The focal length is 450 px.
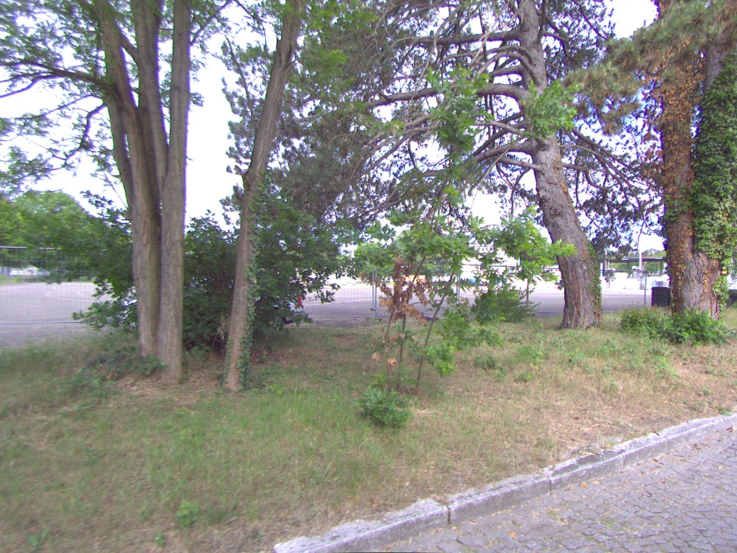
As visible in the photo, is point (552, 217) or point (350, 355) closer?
point (350, 355)

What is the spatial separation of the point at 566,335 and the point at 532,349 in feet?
5.27

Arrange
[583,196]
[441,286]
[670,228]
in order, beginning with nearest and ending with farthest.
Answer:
[441,286] → [670,228] → [583,196]

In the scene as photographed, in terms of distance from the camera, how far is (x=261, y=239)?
645 cm

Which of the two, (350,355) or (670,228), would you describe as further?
(670,228)

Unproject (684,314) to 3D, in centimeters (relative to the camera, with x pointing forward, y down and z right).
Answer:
(832, 69, 598)

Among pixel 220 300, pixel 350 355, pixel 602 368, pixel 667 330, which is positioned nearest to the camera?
pixel 602 368

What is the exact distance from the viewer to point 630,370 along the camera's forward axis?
590cm

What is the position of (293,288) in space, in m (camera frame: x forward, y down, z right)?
(6.70, 0.17, -1.10)

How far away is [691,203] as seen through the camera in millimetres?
8867

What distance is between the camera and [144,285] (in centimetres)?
531

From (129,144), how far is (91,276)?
2705 mm

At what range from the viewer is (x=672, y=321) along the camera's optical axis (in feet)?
28.9

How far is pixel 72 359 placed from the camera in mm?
6098

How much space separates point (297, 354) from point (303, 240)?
1.95m

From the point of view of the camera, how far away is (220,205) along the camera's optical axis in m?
14.9

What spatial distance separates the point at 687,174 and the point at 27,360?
38.1 feet

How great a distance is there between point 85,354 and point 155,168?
2.99 m

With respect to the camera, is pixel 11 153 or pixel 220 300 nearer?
pixel 220 300

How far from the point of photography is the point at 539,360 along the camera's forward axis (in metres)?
6.47

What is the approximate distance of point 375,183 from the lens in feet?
58.6

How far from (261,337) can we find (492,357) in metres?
4.19

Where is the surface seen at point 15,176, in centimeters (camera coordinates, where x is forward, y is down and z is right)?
(775, -157, -581)
